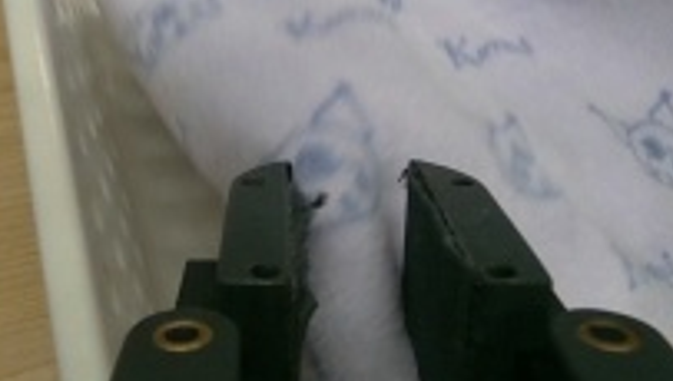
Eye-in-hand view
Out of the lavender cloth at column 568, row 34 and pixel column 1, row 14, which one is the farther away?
pixel column 1, row 14

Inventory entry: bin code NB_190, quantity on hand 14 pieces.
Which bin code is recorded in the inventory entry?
Bin code NB_190

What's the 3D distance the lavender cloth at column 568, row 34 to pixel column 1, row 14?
approximately 17.4 cm

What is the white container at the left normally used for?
It is normally used for holding or storing items.

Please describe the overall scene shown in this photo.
Two black gripper jaws extend from the bottom of the view over a pale, soft cloth printed with blue drawings and lettering. The cloth lies in a white container with a textured side. A light brown, wood-like surface is visible along the left edge.

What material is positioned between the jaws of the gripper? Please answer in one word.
Fabric

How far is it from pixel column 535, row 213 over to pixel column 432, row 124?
approximately 2.5 cm

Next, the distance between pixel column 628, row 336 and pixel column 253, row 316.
approximately 3.8 cm

